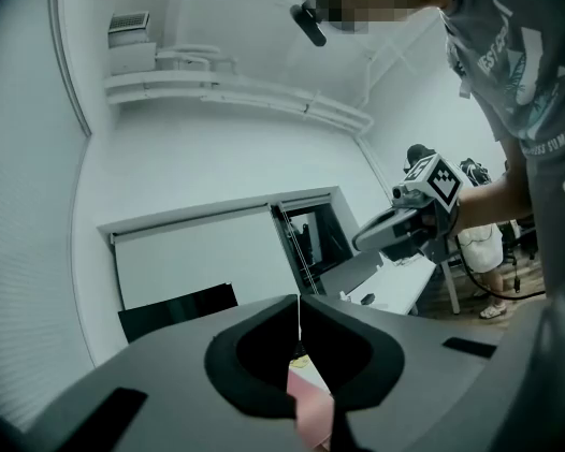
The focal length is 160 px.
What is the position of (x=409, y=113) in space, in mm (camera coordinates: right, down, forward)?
(1690, -1524, 1517)

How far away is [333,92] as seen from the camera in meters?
1.85

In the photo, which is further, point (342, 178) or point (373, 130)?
point (373, 130)

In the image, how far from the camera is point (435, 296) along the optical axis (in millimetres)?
1290

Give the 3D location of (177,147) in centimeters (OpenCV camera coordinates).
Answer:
(-88.5, -63.9, 116.1)

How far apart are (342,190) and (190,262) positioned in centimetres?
156.4

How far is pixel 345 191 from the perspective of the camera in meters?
1.68

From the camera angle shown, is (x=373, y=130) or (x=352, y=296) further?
(x=373, y=130)

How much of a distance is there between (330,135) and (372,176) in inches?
32.75

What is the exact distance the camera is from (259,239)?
1.30 meters

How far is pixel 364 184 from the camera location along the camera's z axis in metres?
1.88

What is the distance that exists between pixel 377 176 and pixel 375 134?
2.294ft

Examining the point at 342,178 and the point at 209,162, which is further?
the point at 342,178

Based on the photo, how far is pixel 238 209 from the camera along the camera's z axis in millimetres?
1322

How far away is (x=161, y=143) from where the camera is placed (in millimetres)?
1120

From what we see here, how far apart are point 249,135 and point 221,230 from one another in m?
0.97

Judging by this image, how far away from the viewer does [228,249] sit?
1.19m

